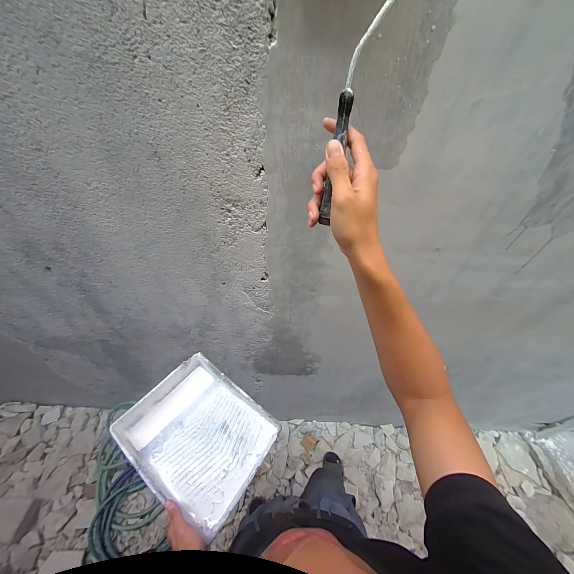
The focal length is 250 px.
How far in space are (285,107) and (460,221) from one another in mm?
379

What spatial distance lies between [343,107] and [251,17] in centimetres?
15.8

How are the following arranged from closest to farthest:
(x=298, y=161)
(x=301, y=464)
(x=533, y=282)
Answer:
1. (x=298, y=161)
2. (x=533, y=282)
3. (x=301, y=464)

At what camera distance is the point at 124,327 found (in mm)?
817

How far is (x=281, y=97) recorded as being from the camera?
1.132 ft

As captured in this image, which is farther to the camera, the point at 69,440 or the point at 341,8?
the point at 69,440

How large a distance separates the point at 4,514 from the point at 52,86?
2.07 m

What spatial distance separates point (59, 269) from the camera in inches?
24.59

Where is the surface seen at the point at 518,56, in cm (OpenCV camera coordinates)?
(29.0, -28.8, 31.1)

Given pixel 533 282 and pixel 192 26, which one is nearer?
pixel 192 26

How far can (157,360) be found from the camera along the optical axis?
997 mm

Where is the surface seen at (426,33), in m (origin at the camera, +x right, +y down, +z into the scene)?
(0.167, -0.302, 0.296)

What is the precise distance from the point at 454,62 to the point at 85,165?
1.884 ft

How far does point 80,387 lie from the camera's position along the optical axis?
125.4 cm

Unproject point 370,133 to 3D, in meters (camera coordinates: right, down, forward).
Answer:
(0.124, -0.229, 0.371)

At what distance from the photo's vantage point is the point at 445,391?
34.5 cm

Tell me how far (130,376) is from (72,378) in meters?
0.31

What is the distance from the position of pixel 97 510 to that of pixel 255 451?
4.028ft

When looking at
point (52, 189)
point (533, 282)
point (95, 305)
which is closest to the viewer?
point (52, 189)

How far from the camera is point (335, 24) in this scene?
0.966 feet

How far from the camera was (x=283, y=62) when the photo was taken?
31.9cm

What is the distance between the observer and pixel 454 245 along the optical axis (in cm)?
51.7

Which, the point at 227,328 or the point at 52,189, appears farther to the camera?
the point at 227,328
